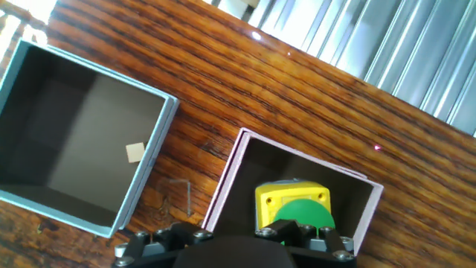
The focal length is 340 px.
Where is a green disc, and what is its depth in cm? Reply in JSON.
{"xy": [305, 211], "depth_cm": 30.6}
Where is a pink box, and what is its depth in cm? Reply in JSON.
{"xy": [265, 161], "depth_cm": 38.9}
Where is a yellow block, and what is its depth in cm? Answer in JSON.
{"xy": [275, 193], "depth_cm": 32.4}
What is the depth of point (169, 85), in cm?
39.0
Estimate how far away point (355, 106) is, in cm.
40.3
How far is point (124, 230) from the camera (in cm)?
38.8
